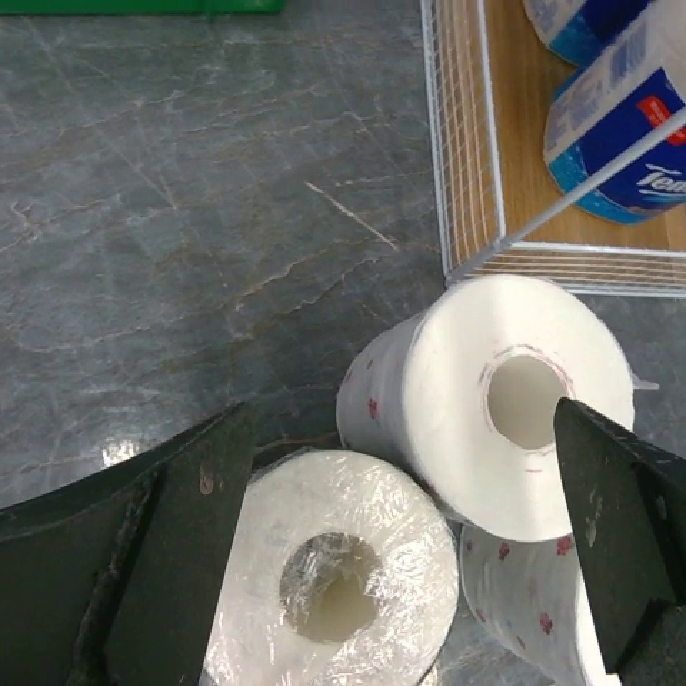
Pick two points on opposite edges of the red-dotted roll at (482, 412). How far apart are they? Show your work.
True size ≈ 10.3 cm
Opposite edges: (430, 493), (562, 289)
Apparent size = √((562 - 430)² + (493 - 289)²) = 243 px
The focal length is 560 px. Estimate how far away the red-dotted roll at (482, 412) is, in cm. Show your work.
Distance from the camera = focal length × true size / apparent size = 560 × 10.3 / 243 = 23.7 cm
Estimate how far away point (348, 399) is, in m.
0.292
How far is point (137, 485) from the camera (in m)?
0.092
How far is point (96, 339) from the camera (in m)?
0.285
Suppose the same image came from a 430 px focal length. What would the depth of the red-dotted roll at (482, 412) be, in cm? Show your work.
Distance from the camera = focal length × true size / apparent size = 430 × 10.3 / 243 = 18.2 cm
